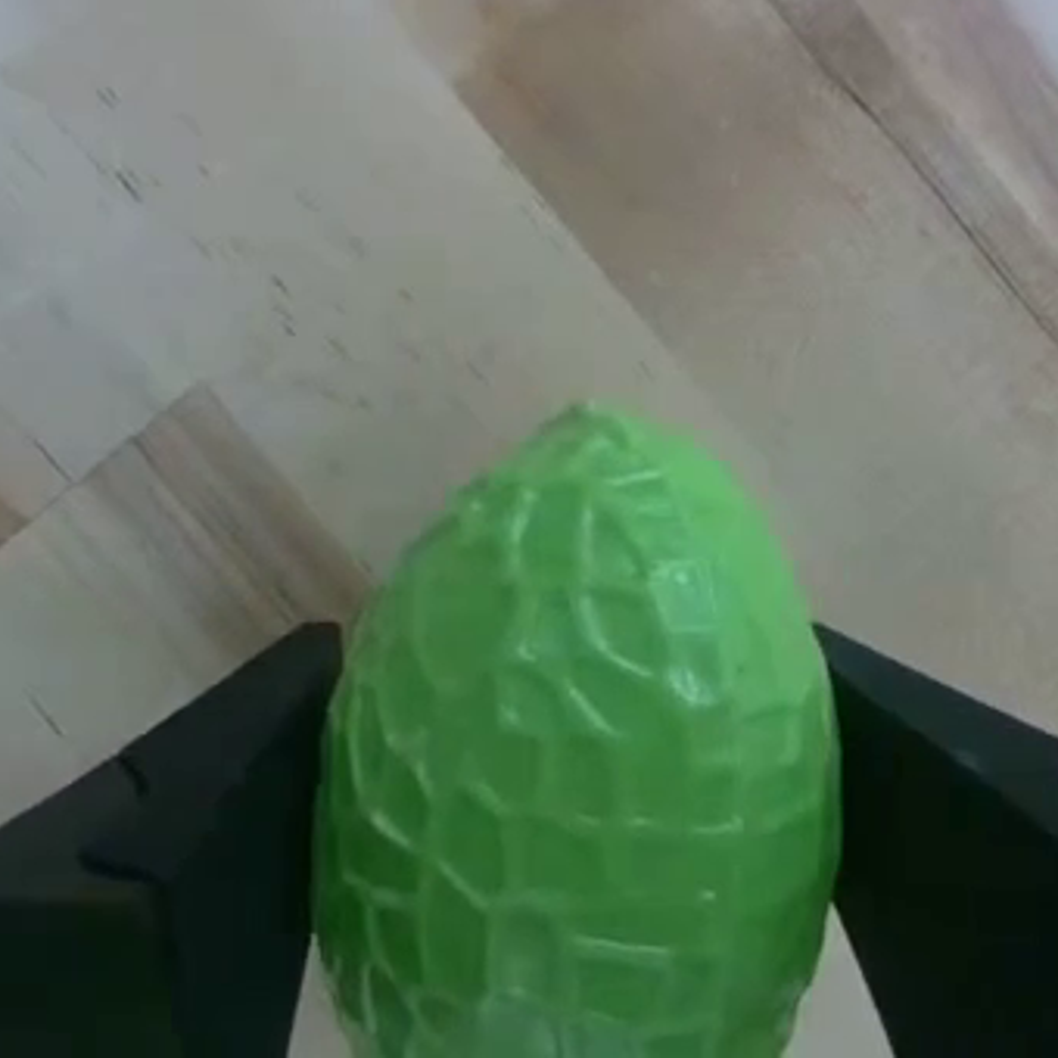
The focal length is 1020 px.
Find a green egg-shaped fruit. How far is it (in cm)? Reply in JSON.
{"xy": [580, 813], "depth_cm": 7.3}
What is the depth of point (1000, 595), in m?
0.121
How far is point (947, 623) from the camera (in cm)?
12.1
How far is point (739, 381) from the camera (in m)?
0.121
